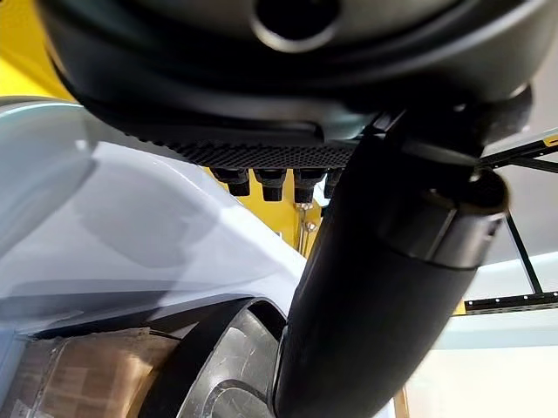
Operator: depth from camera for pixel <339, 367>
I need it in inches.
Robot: 2.8 inches
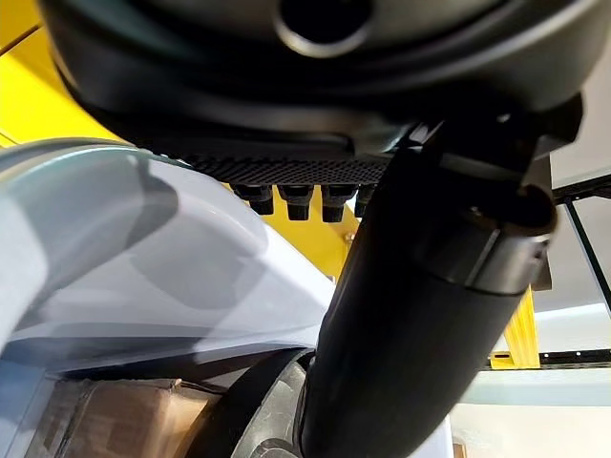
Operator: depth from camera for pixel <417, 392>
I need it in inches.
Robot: 2.7 inches
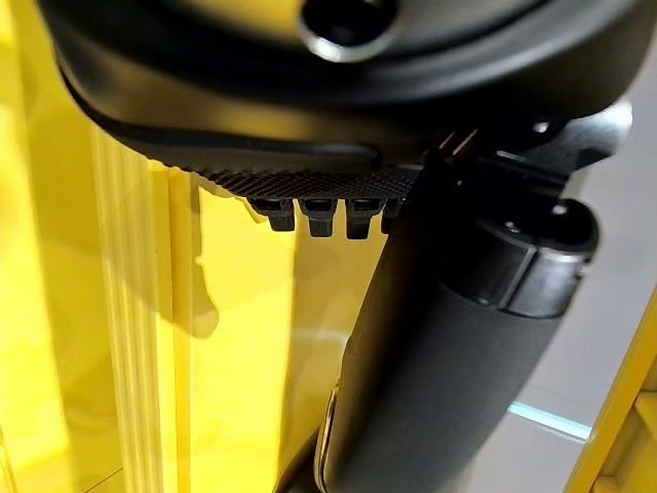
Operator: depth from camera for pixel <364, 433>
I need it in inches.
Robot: 3.0 inches
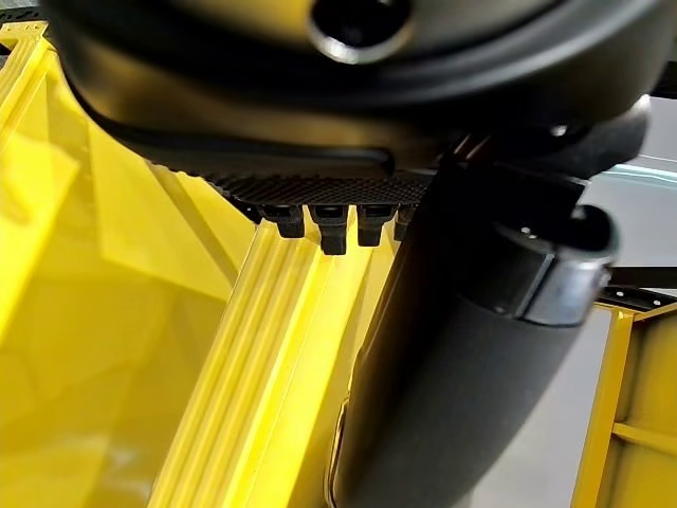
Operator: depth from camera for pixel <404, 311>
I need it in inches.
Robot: 2.6 inches
